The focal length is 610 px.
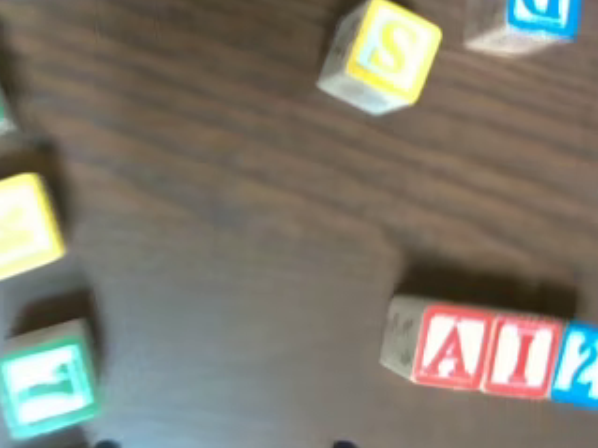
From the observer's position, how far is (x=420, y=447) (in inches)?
10.64

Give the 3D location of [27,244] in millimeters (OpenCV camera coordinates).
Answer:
(-90, 7, 191)

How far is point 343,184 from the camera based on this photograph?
256 millimetres

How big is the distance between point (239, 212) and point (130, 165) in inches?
1.82

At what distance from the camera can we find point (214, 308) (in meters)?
0.241

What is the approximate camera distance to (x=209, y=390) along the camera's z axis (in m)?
0.241

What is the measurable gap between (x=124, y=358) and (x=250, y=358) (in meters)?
0.051

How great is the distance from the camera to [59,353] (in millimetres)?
194

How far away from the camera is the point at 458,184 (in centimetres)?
27.2

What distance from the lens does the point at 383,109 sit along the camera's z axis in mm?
248

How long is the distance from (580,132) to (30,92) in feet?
0.766

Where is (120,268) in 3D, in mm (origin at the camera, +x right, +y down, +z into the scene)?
(-69, 17, 229)

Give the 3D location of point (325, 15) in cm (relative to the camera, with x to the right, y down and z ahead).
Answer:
(0.9, -8.3, 25.2)

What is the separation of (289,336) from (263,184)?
2.48 inches

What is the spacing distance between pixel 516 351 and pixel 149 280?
146 mm

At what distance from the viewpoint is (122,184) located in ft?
0.750

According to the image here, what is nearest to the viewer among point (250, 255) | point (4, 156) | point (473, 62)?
point (4, 156)

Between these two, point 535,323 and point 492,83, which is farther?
point 492,83

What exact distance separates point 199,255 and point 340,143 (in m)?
0.073

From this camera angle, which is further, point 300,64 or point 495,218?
point 495,218

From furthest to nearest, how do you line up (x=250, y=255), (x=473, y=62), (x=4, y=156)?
(x=473, y=62), (x=250, y=255), (x=4, y=156)

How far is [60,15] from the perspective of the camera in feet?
0.723

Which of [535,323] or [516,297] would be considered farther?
[516,297]
